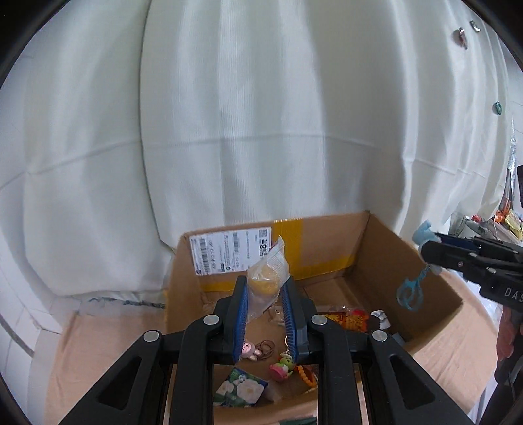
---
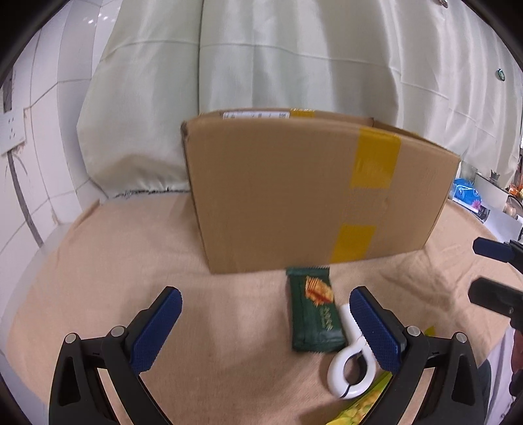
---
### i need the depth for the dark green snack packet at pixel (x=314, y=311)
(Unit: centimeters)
around 17.5 centimeters

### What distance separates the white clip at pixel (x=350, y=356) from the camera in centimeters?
around 13.6 centimeters

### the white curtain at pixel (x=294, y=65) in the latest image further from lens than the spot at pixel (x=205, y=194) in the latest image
yep

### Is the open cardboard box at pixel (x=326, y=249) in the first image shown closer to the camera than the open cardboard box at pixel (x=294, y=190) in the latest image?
nope

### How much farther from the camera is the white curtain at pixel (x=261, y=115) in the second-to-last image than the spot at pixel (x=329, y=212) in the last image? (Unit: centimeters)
4.1 centimeters

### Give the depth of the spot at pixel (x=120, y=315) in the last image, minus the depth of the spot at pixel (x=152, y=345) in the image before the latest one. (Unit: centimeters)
10.4 centimeters

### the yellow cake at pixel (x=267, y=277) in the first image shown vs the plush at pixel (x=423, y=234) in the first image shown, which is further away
the plush

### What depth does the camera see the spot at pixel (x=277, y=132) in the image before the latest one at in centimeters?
around 25.0 centimeters

